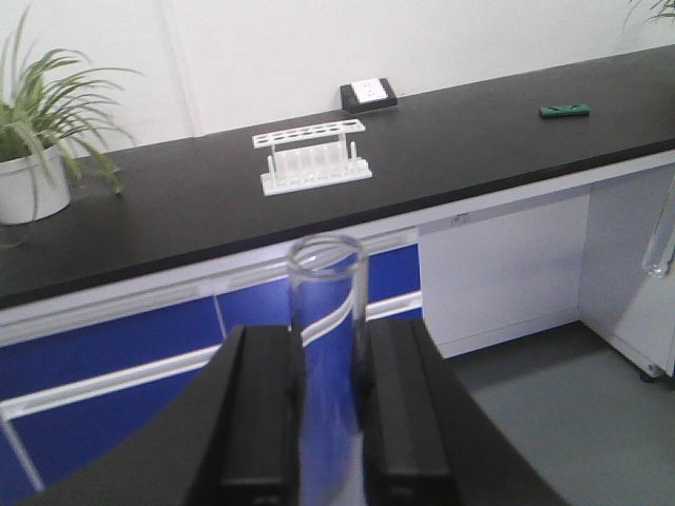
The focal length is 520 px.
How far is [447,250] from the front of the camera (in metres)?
1.48

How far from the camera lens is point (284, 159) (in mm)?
1017

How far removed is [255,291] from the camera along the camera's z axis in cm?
92.4

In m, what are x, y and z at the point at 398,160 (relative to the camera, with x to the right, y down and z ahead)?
(0.150, -0.145, 1.093)

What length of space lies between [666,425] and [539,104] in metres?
0.89

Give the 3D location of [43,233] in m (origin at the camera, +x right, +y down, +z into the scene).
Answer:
(-0.530, 0.008, 0.974)

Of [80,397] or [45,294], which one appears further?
[80,397]

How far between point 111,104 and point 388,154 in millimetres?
776

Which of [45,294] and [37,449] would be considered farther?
[37,449]

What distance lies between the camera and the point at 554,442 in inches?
52.34

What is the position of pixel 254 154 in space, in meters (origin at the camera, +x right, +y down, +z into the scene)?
(-0.175, -0.181, 1.252)

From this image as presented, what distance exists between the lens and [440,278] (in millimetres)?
1517

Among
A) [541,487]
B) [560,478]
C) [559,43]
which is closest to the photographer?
[541,487]

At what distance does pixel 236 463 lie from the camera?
0.08m

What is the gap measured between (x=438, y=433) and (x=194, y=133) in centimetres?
148.7

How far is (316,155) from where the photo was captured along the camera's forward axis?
1.03 m

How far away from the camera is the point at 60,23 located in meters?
1.28

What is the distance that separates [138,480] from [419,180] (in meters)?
0.95

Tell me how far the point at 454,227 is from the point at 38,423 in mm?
1074

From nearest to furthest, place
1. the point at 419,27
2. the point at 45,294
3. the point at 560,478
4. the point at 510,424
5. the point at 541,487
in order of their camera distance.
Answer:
the point at 541,487 → the point at 45,294 → the point at 560,478 → the point at 510,424 → the point at 419,27

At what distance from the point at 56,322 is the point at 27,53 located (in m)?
0.80

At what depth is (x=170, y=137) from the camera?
4.821 ft

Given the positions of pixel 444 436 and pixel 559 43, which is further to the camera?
pixel 559 43
